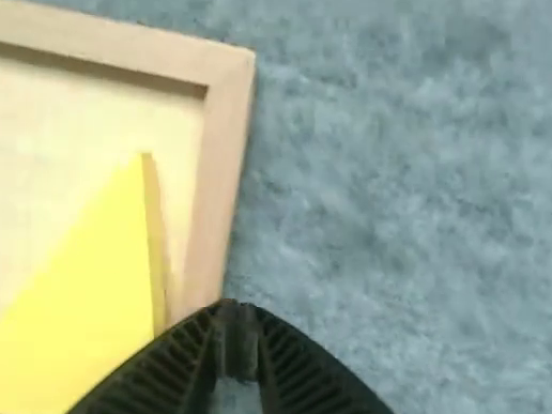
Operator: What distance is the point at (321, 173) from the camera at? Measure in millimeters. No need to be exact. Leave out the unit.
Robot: 121
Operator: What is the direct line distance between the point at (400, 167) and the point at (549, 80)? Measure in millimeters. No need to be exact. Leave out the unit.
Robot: 39
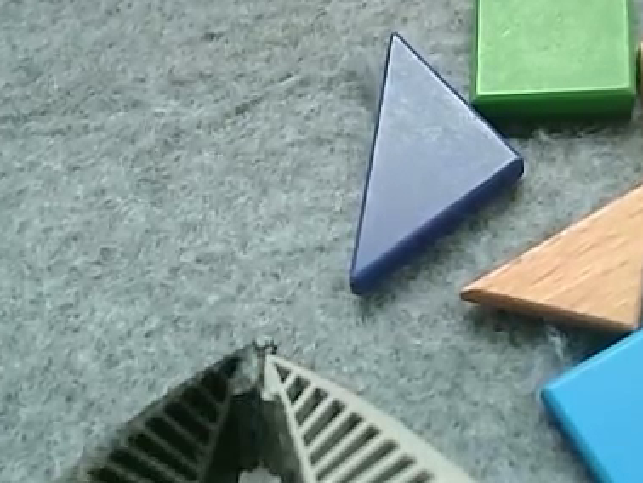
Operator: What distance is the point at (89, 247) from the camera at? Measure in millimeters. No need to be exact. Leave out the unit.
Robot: 194
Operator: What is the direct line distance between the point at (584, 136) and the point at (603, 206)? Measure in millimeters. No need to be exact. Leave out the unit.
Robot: 17
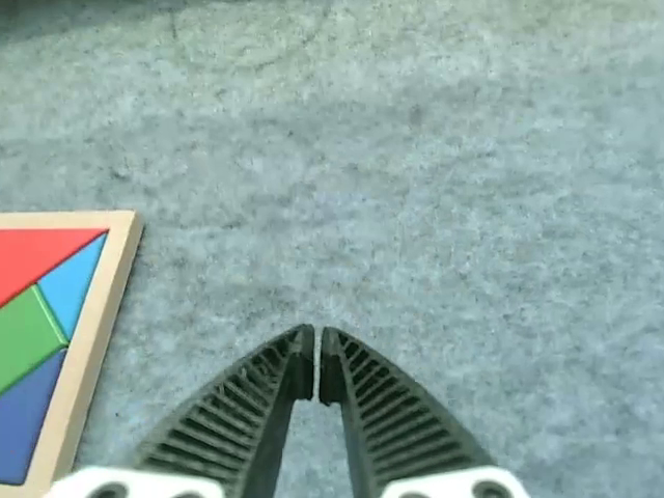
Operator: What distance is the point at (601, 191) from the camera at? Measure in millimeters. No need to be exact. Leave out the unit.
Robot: 183
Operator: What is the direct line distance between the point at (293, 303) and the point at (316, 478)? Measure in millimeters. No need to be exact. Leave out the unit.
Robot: 61
